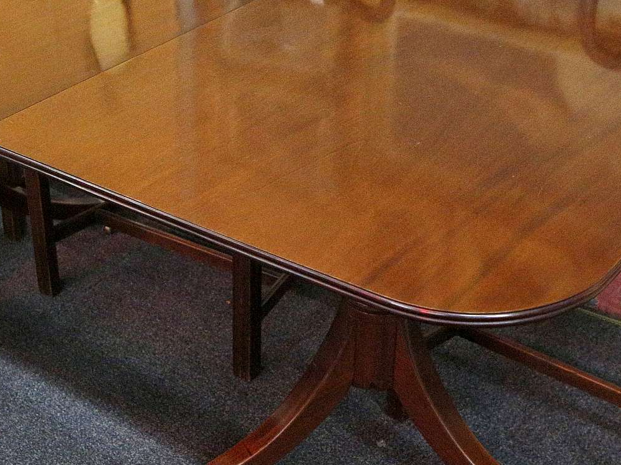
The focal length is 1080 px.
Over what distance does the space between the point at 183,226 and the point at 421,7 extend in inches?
28.1

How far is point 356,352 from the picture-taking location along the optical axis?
5.33 feet

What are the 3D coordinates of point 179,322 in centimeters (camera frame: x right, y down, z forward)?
(-26, 18, 216)

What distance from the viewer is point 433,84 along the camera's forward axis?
147 cm

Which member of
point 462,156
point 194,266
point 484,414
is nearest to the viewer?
point 462,156

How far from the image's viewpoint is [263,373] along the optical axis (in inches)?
79.5

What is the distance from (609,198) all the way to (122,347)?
3.72 ft

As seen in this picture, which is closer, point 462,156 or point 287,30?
point 462,156

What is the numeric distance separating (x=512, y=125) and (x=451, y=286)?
362mm

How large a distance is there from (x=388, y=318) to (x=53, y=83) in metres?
0.58

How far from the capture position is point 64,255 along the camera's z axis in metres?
2.36

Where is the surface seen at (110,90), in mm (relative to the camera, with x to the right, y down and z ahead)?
(-272, -195, 1453)

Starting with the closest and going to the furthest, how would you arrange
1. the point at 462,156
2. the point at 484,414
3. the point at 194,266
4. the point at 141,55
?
the point at 462,156 < the point at 141,55 < the point at 484,414 < the point at 194,266

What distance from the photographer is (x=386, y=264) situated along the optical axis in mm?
1105

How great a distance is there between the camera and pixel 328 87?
146 cm

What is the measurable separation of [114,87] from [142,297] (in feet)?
2.78

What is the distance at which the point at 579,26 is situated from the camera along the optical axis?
1.62 meters

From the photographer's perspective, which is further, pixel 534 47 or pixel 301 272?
pixel 534 47

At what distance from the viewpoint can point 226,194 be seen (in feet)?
4.00

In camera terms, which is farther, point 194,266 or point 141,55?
point 194,266

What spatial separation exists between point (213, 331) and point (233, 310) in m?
0.14

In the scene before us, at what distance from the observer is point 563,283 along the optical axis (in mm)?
1086

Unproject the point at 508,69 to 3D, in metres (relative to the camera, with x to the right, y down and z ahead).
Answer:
(0.27, -0.22, 1.50)
